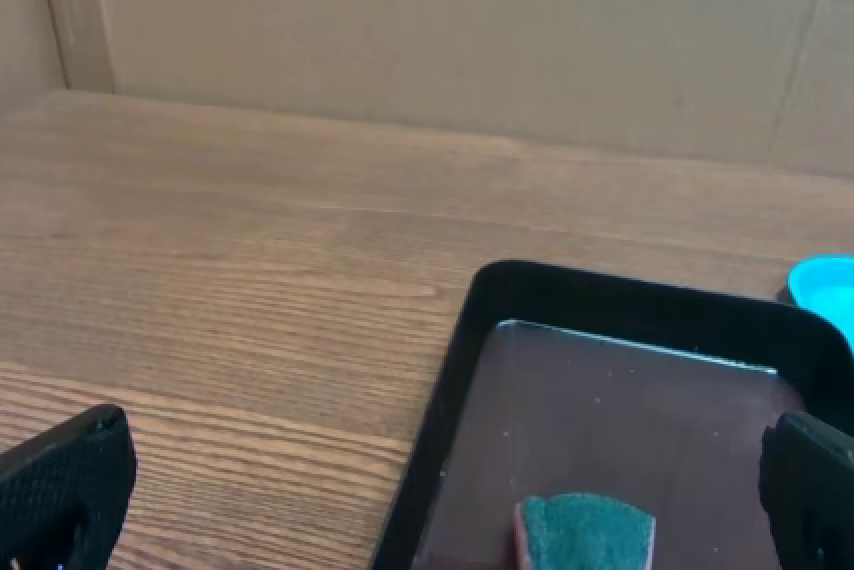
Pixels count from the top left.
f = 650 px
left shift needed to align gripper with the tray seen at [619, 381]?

No

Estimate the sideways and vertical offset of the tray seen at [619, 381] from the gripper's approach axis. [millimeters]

right 88 and down 155

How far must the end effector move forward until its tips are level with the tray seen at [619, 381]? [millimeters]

193

